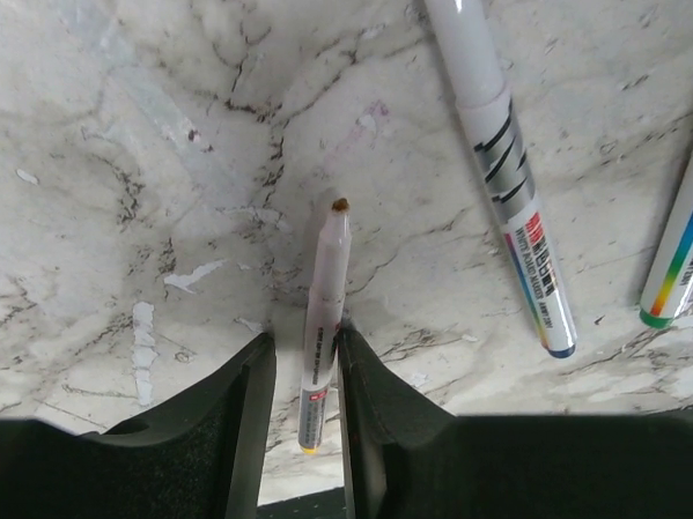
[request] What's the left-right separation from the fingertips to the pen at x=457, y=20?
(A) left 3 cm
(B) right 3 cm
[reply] B
